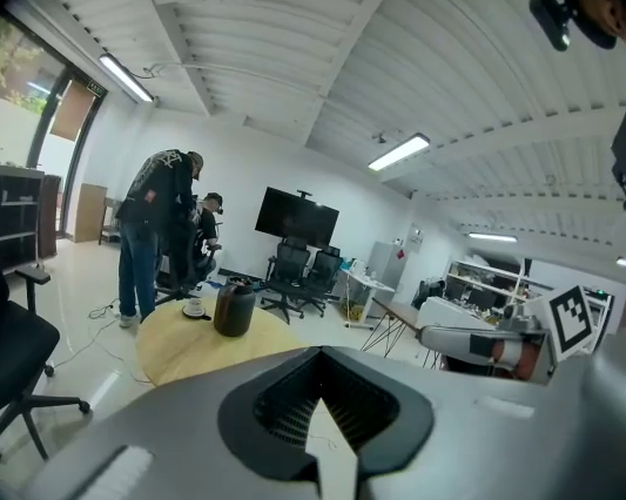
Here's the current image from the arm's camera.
the depth at the spot at [247, 121]? [m] Round it.
Answer: 2.9 meters
how far away is the spot at [410, 168] from the camera in this shot
[m] Round it.
Answer: 2.6 meters
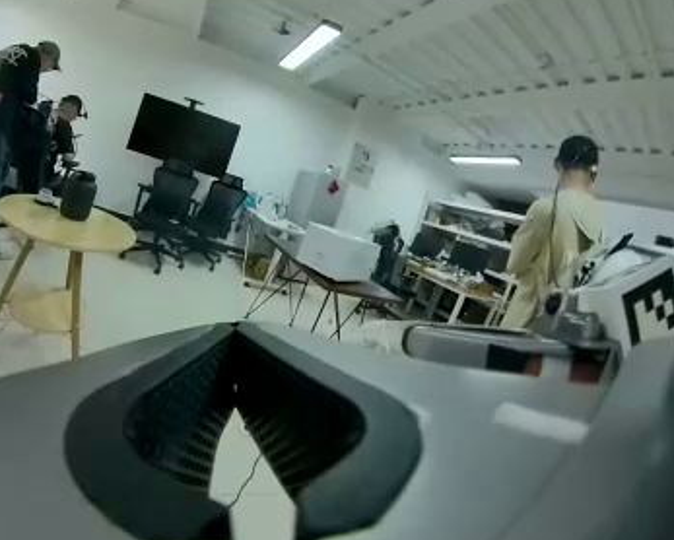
the depth at the spot at [441, 57]? [m] Round it.
Answer: 2.6 meters
how far away is the spot at [228, 288] from the camera in this shot
[m] Round it.
Answer: 2.9 meters
